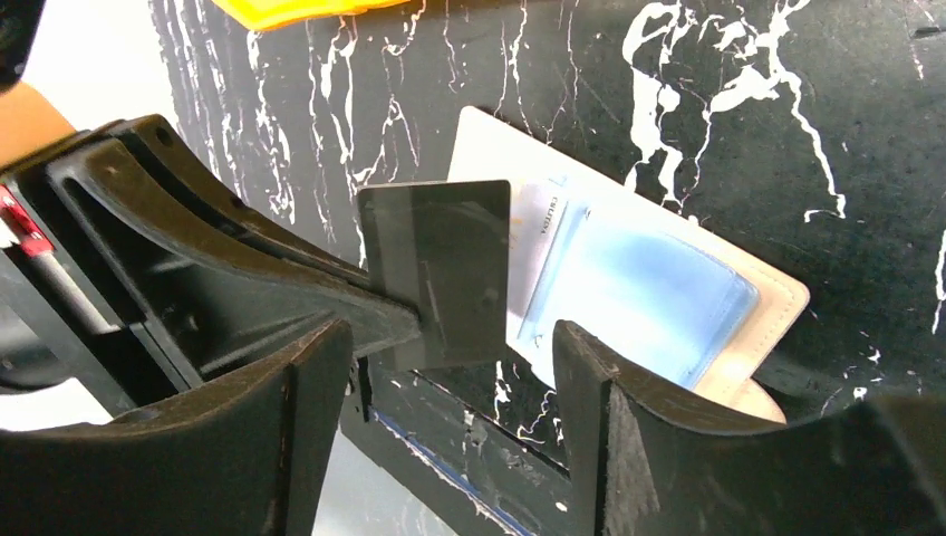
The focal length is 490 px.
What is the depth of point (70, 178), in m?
0.128
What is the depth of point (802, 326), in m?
0.155
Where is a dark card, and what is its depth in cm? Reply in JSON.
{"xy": [441, 274], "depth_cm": 18.3}
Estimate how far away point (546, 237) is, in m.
0.210
